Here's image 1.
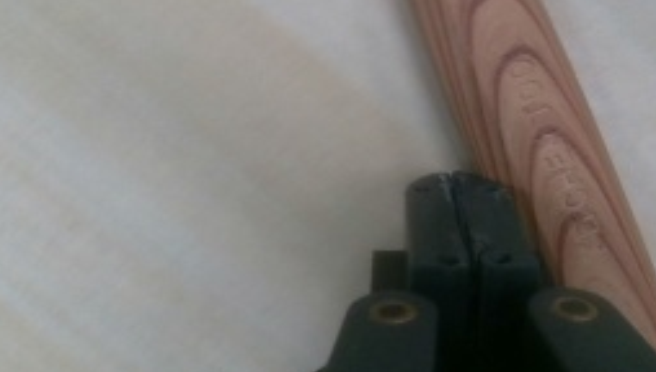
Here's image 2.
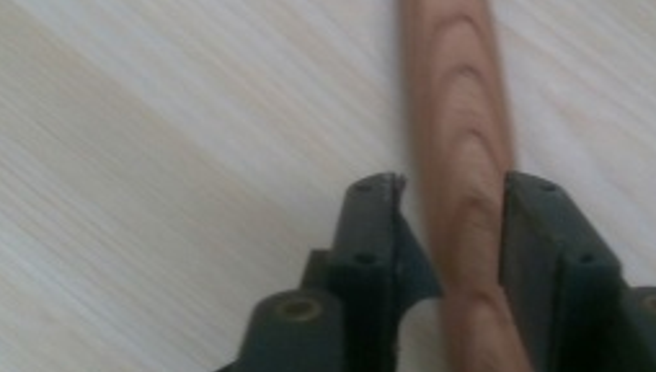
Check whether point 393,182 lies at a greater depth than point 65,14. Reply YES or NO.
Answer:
NO
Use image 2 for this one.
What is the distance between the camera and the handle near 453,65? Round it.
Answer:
14 centimeters
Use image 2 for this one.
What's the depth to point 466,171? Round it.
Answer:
12 centimeters
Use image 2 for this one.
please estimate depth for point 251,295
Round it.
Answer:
15 centimeters
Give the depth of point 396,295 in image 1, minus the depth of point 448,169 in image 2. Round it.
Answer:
-5 centimeters
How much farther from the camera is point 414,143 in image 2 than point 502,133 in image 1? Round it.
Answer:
5 centimeters
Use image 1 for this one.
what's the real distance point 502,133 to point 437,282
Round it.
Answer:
3 centimeters
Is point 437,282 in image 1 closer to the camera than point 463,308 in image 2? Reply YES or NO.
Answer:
YES
